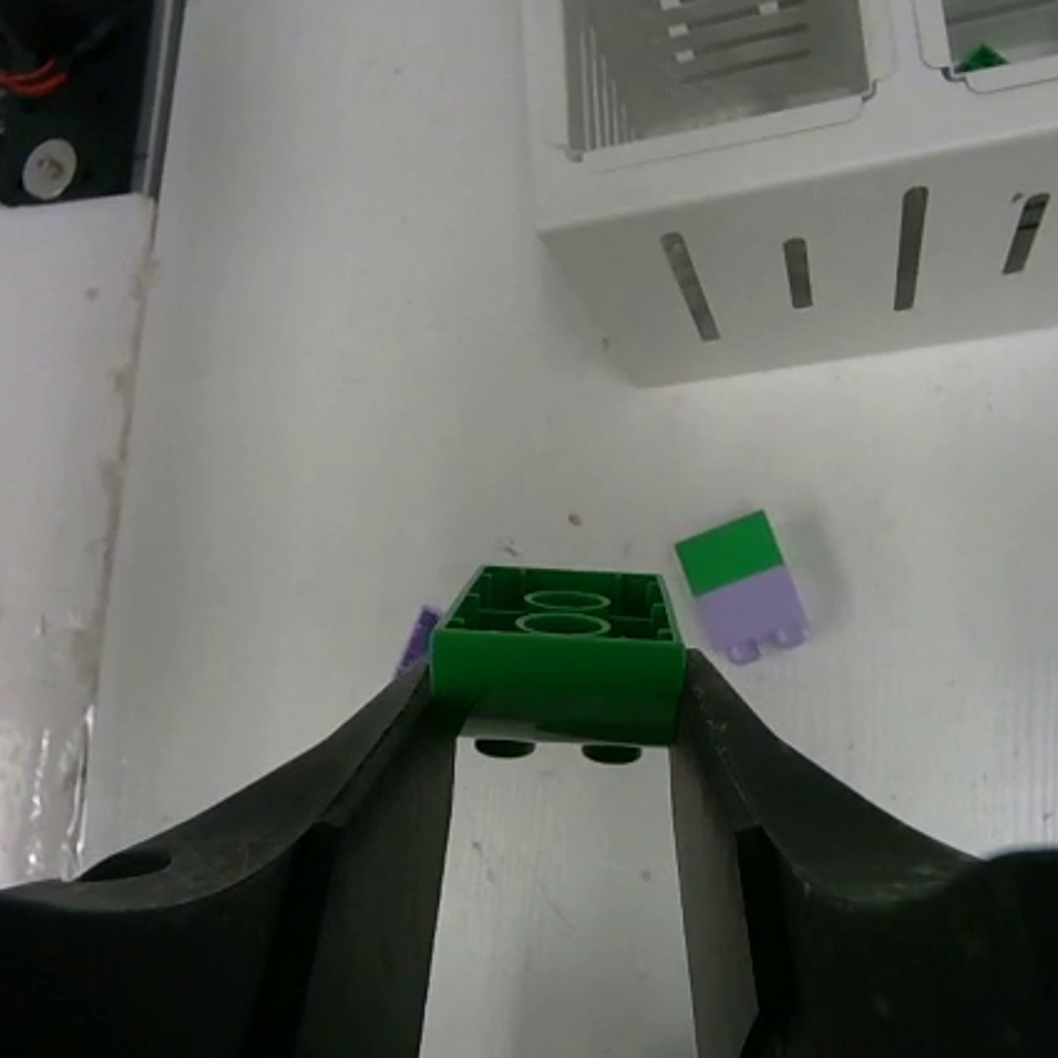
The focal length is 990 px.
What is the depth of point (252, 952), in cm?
6.1
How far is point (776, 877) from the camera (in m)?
0.07
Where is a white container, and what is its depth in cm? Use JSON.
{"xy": [778, 177], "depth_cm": 23.3}
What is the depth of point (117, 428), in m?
0.43
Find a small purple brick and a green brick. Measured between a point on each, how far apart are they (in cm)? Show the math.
Small purple brick: pixel (751, 612), depth ≈ 31.4 cm
Green brick: pixel (733, 550), depth ≈ 31.9 cm
Offset in the image plane ≈ 2.0 cm
Depth offset = 31.9 - 31.4 = 0.5 cm
Straight-line distance = √(offset in the image plane² + depth offset²) = √(2.0² + 0.5²) = 2.1 cm
